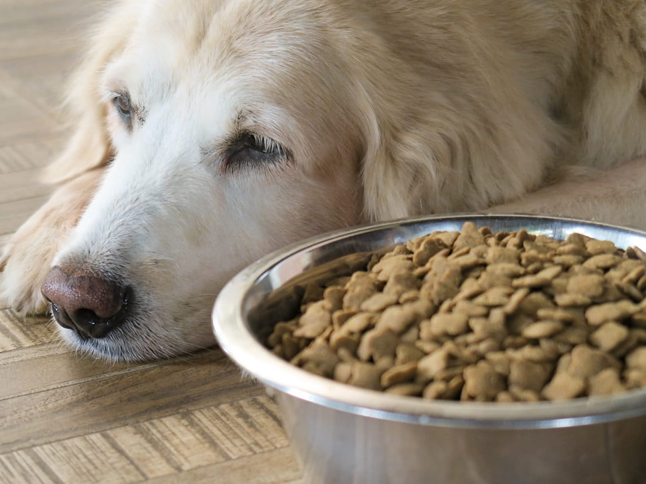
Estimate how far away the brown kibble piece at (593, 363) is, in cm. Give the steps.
Edge pixels: (570, 356), (618, 369)
True span ≈ 2.1 cm
Apparent span = √((618 − 570)² + (369 − 356)²) = 50 px
Focal length ≈ 1520 px
Distance from the camera = focal length × true span / apparent span = 1520 × 2.1 / 50 = 63.8 cm
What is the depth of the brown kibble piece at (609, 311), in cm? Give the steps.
Edge pixels: (585, 318), (639, 305)
True span ≈ 2.4 cm
Apparent span = √((639 − 585)² + (318 − 305)²) = 56 px
Distance from the camera = focal length × true span / apparent span = 1520 × 2.4 / 56 = 65.1 cm
